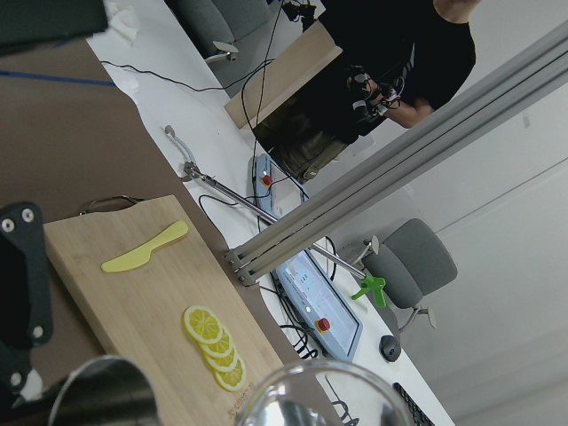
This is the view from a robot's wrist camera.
Q: Pixel <316, 56> is less than 200 centimeters from camera, true? Yes or no?
A: Yes
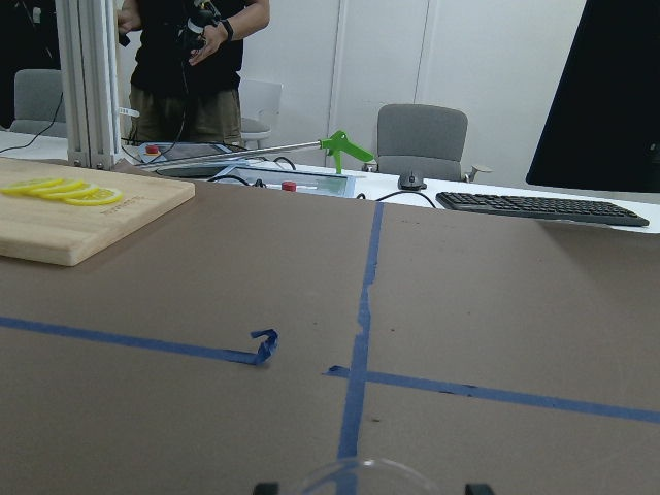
Q: Pixel <98, 310> is less than 10 centimeters from camera, true? Yes or no?
A: No
